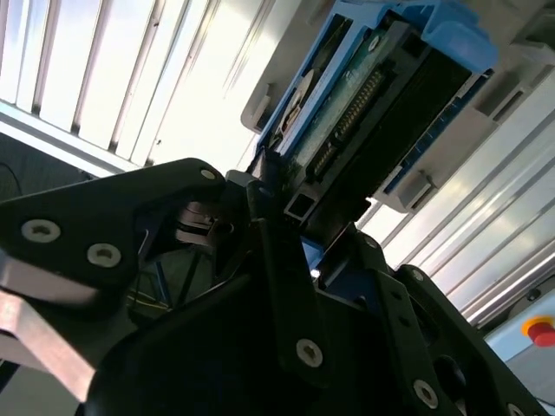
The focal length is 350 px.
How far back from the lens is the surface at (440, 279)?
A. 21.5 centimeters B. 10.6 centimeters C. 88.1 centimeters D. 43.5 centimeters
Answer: D.
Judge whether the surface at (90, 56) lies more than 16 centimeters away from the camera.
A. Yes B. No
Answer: A.
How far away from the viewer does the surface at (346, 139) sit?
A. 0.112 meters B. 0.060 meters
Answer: A.
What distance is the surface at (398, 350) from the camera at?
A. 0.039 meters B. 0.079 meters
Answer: B.
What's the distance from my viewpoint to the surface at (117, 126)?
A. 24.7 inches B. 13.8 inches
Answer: B.
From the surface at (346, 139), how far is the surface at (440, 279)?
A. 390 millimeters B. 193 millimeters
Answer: A.
